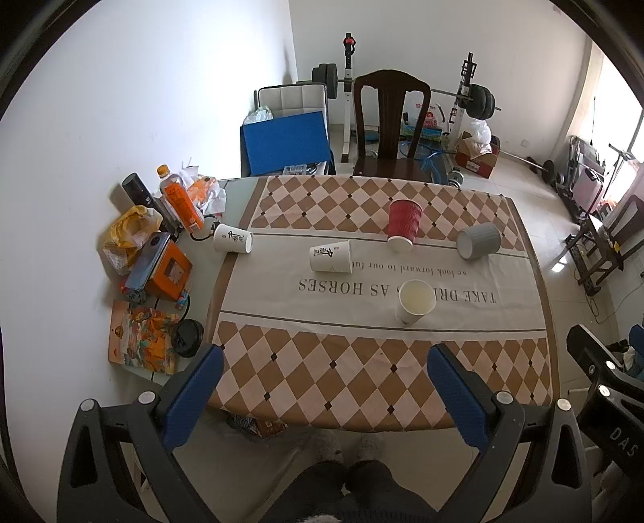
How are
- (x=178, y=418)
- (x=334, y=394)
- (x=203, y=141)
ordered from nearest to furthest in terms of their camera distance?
1. (x=178, y=418)
2. (x=334, y=394)
3. (x=203, y=141)

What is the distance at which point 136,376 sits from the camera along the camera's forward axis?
21.04 inches

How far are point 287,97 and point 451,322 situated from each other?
1396 millimetres

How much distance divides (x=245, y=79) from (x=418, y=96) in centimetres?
147.1

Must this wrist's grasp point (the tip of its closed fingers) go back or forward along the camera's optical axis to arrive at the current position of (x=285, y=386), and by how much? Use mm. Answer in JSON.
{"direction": "forward", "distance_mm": 324}

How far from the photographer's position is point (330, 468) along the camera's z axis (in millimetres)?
686

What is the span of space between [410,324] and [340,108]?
2.341 metres

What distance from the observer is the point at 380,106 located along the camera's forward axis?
1.109 meters

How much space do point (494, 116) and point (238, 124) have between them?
2495 millimetres

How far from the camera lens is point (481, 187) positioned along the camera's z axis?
1.773 metres

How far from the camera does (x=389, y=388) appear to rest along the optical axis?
439 mm

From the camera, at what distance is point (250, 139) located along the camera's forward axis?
1136 mm

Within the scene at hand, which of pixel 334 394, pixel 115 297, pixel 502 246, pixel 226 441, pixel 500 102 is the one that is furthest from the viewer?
pixel 500 102

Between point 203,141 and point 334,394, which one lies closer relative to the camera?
point 334,394

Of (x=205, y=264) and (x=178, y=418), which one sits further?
(x=205, y=264)

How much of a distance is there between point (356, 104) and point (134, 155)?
110.5 centimetres

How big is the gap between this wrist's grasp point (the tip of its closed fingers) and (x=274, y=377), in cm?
39.0

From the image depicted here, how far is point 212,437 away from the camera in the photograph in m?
0.899

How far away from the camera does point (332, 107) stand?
2.059 metres

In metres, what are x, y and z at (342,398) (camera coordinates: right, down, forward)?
(0.037, 0.243, 0.436)

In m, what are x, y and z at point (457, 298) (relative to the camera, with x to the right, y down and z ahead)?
(0.319, 0.059, 0.525)

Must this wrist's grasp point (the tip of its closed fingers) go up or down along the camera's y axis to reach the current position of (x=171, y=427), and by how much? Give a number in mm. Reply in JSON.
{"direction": "down", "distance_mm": 19}

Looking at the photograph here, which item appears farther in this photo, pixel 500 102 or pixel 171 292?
pixel 500 102

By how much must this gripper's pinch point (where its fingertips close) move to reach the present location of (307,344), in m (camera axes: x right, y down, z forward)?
(-0.033, 0.113, 0.367)

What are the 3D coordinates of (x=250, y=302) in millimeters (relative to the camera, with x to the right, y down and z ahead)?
(-168, 67, 555)

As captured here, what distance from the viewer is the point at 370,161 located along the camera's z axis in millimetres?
1355

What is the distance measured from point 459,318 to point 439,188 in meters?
0.444
